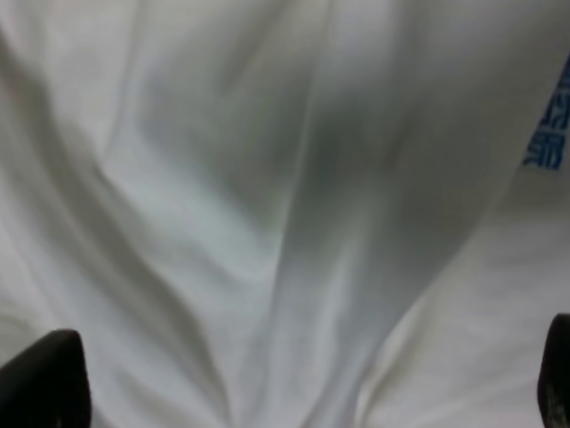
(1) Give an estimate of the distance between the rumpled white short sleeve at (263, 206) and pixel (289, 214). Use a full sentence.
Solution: The real-world distance between the rumpled white short sleeve at (263, 206) and pixel (289, 214) is approximately 0.9 cm.
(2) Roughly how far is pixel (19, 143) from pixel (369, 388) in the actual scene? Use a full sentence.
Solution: A straight line from pixel (19, 143) to pixel (369, 388) would be 13.4 cm long.
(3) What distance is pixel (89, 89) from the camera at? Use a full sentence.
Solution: From the viewpoint of this photo, pixel (89, 89) is 18.9 cm away.
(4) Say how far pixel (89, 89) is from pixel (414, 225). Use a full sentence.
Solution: The segment joining pixel (89, 89) and pixel (414, 225) has a length of 10.7 cm.
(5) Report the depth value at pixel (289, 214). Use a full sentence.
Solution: From the lens, pixel (289, 214) is about 18.8 cm away.
